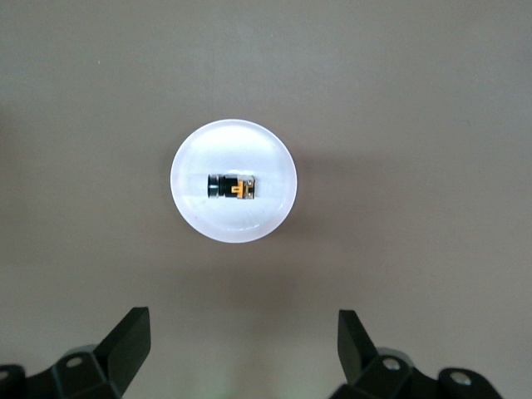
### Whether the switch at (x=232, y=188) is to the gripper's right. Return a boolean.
False

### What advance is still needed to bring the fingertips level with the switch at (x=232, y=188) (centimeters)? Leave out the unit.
29.6

